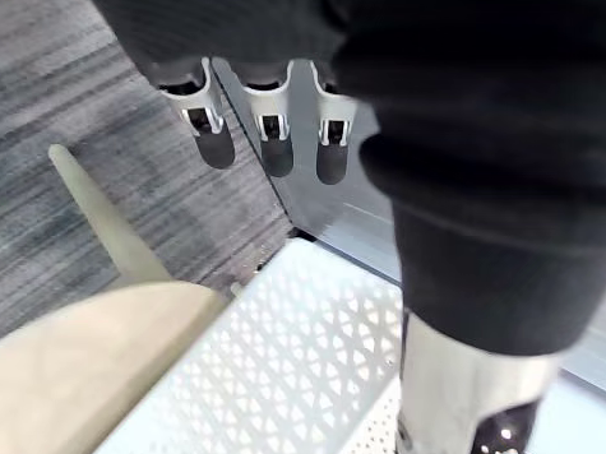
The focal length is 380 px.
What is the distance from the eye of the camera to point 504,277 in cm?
5.7

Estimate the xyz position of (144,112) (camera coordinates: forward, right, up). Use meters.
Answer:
(0.609, -0.244, 0.176)

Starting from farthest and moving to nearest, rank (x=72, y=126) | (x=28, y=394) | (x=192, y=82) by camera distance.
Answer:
(x=72, y=126), (x=28, y=394), (x=192, y=82)

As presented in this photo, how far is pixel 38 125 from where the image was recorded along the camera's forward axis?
1.762 feet

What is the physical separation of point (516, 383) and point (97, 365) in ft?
0.809

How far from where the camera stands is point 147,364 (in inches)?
10.43

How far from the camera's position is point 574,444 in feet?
1.452

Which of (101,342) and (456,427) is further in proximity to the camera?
(101,342)

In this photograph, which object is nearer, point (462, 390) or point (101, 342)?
point (462, 390)

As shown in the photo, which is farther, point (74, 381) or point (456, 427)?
point (74, 381)

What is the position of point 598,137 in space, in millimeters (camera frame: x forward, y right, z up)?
(42, 33, 10)

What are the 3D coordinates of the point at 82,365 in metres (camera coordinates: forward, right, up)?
(0.239, -0.132, -0.083)

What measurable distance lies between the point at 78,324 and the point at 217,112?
163 millimetres

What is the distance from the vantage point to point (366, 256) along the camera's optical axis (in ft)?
2.552

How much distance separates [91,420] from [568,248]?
29.4 centimetres

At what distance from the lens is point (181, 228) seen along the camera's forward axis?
2.338 feet

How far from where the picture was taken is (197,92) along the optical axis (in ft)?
0.402

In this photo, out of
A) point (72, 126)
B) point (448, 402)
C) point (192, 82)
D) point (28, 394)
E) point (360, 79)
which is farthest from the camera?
point (72, 126)

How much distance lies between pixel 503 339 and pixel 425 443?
0.156 feet

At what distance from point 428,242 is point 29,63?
24.32 inches

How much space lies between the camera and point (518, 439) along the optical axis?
87 millimetres

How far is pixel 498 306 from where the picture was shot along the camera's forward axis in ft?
0.201
